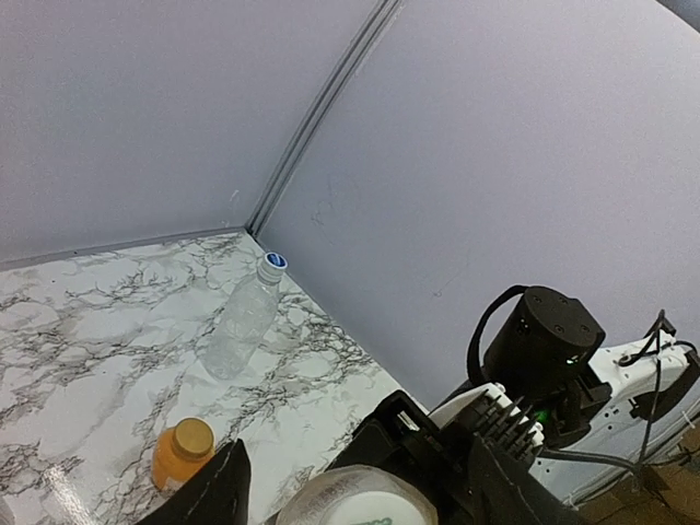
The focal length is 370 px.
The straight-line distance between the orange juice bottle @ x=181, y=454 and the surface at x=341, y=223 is 600mm.
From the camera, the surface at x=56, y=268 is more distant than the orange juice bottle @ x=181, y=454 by 163mm.
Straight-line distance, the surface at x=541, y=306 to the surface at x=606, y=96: 549mm.
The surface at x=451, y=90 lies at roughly 642mm from the camera.
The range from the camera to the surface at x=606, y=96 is 501mm.
